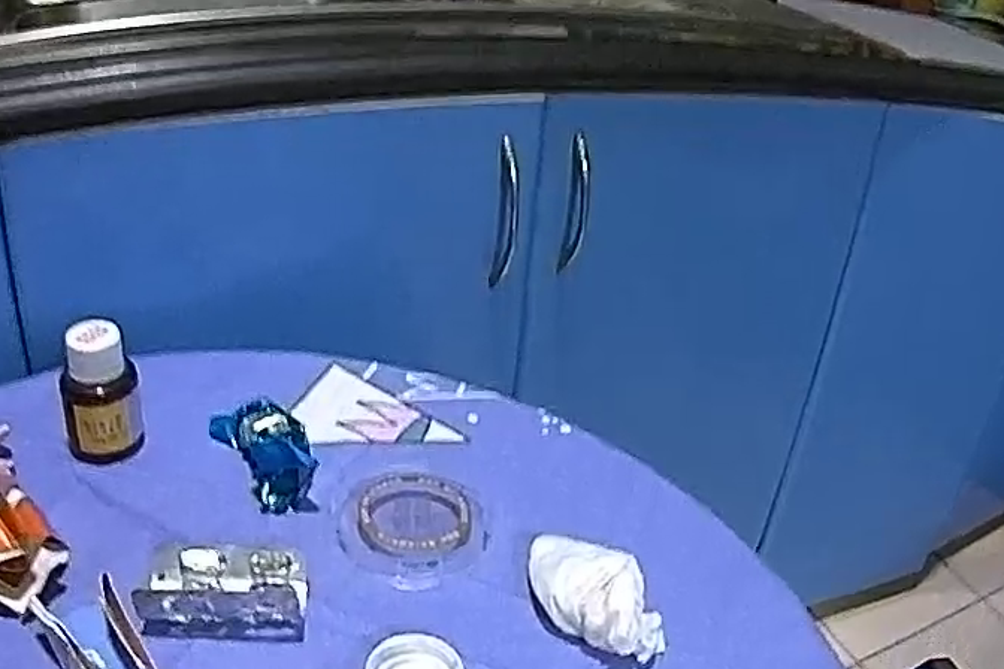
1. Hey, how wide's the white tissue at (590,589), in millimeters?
44 millimeters
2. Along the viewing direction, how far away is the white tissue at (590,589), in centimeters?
39.6 centimeters
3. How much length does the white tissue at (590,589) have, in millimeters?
63 millimeters
